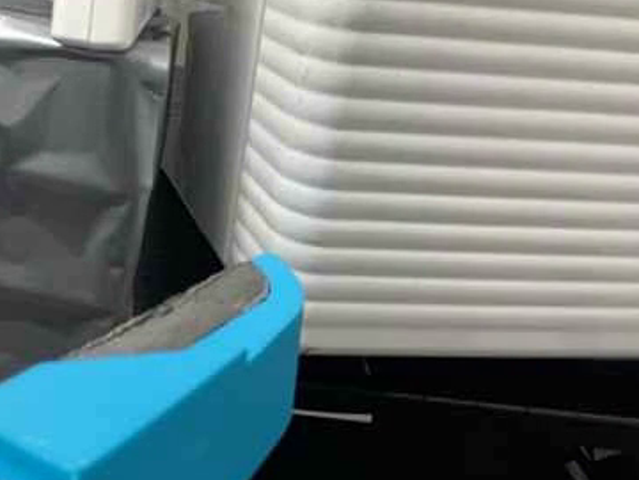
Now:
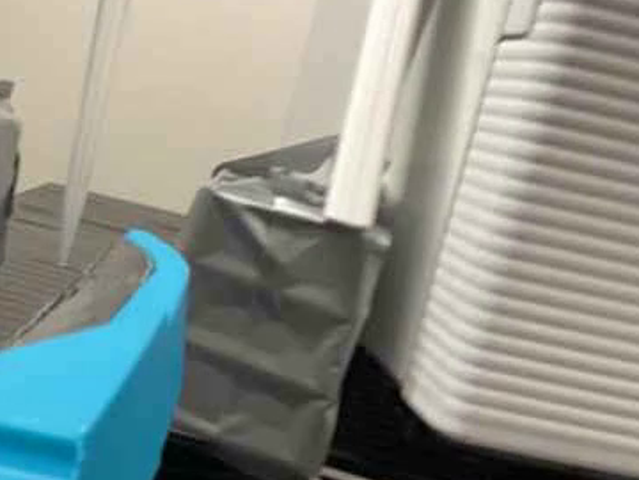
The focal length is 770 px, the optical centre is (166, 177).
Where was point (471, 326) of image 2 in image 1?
[302, 184]
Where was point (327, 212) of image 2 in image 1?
[55, 29]
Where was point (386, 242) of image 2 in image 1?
[162, 65]
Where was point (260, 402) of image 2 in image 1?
[16, 333]
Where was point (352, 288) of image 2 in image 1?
[123, 147]
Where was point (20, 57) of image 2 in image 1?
out of view
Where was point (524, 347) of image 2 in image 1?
[384, 205]
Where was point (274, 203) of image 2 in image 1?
out of view
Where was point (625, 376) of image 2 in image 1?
[540, 223]
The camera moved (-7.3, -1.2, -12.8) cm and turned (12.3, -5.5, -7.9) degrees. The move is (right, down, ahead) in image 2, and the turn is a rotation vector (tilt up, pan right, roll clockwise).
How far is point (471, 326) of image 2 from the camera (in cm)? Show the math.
In image 1: (302, 184)
Lens distortion: small
Without the rotation = (302, 184) rotated by (-12.3, 5.5, 7.9) degrees = (371, 379)
Shift in x = 371 - 471 = -100 px
Pixels from centre = 371 - 166 = 205 px
Depth = (focal length · move right - pixels from centre · move ahead) / shift = (770 · (-7.3) - 205 · (-12.8)) / (-100) = (-5621 - (-2624)) / (-100) = -2997 / (-100) = 30.0 cm
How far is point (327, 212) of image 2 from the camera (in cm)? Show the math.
In image 1: (55, 29)
Lens distortion: small
Without the rotation = (55, 29) rotated by (-12.3, 5.5, 7.9) degrees = (141, 188)
Shift in x = 141 - 327 = -186 px
Pixels from centre = 141 - 166 = -25 px
Depth = (focal length · move right - pixels from centre · move ahead) / shift = (770 · (-7.3) - (-25) · (-12.8)) / (-186) = (-5621 - 320) / (-186) = -5941 / (-186) = 31.9 cm
